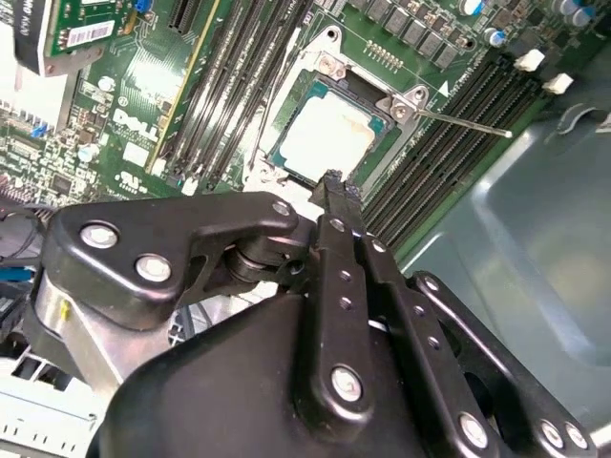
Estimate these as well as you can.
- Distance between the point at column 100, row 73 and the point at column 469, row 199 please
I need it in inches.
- It's about 8.7 inches.
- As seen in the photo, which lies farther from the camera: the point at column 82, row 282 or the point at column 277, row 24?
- I'd go with the point at column 277, row 24.
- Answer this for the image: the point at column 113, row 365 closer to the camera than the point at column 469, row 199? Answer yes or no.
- Yes
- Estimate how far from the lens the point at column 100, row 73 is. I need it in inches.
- It's about 7.9 inches away.
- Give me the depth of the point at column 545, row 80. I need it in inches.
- Estimated at 7.1 inches.
